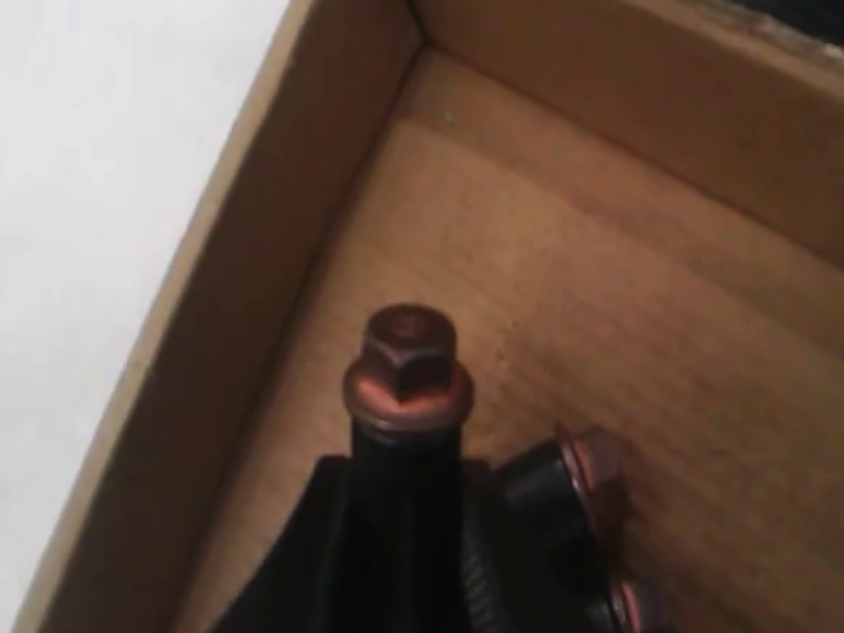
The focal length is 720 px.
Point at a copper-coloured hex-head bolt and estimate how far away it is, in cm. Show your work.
Pixel: (408, 385)
Edges: (408, 304), (408, 430)
Apparent size = 430 - 304 = 126 px
Real size ≈ 1.7 cm
Depth = focal length * real size / apparent size = 720 * 1.7 / 126 = 9.7 cm
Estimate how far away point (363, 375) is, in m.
0.093
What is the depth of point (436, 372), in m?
0.091
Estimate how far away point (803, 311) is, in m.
0.142
